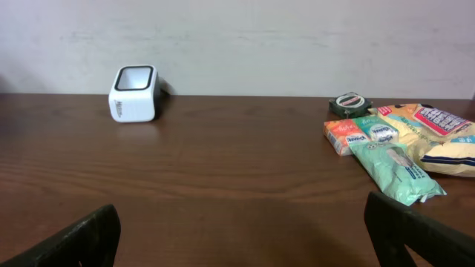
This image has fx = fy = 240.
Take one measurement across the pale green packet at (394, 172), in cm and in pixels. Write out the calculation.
Physical span ≈ 5.7 cm
Opposite edges: (379, 186), (410, 159)
Apparent span = √((410 − 379)² + (186 − 159)²) = 41 px
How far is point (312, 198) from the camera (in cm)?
32.2
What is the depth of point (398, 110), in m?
0.44
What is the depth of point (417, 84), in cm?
57.2
